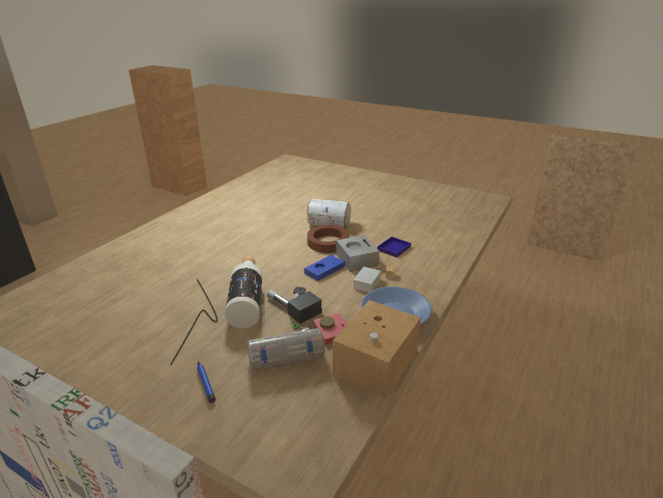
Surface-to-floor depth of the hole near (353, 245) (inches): 0.3 in
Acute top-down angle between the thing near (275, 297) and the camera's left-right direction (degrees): 44°
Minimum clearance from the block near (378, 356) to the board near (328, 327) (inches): 0.7 in
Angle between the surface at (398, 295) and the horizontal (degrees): 35°
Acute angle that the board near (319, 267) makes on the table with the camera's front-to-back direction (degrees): 46°
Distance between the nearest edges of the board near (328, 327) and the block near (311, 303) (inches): 0.8 in
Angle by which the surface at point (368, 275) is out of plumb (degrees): 90°
